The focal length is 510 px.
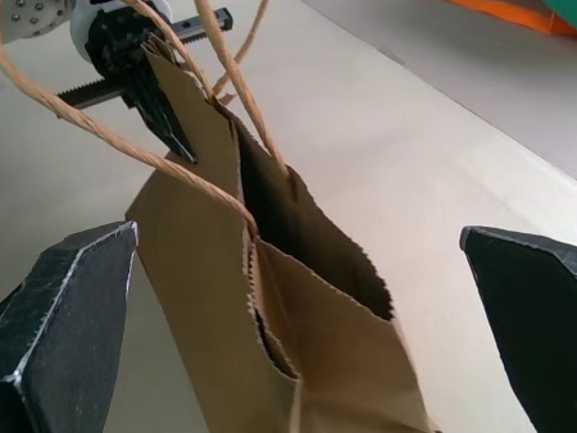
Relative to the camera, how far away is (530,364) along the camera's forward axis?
3.31 inches

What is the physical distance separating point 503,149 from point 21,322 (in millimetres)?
374

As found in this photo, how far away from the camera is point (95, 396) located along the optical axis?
0.076 m

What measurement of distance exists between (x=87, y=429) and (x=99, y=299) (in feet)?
0.063

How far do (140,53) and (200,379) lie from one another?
18.1 centimetres

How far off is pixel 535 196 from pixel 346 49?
0.238 meters

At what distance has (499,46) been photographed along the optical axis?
0.468 m

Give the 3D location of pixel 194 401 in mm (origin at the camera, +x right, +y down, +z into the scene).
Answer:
(-48, 94, 261)

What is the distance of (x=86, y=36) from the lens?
28.5cm

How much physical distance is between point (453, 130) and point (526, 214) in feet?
0.312

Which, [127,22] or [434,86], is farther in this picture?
[434,86]

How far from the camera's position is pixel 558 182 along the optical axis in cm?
35.0

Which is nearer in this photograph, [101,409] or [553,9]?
[101,409]

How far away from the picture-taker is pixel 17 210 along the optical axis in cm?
37.9

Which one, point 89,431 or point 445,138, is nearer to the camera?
point 89,431

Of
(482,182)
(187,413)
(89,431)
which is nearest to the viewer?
(89,431)

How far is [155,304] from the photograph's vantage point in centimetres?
30.1

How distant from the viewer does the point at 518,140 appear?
1.253 feet

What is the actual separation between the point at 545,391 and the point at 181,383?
218 millimetres

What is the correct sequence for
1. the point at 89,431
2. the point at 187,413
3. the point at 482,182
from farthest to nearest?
the point at 482,182, the point at 187,413, the point at 89,431

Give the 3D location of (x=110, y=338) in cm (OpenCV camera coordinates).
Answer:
(-3.0, 2.0, 8.4)

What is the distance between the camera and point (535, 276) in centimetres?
8.3

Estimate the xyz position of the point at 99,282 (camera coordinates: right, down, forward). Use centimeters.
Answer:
(-3.1, 1.1, 8.1)
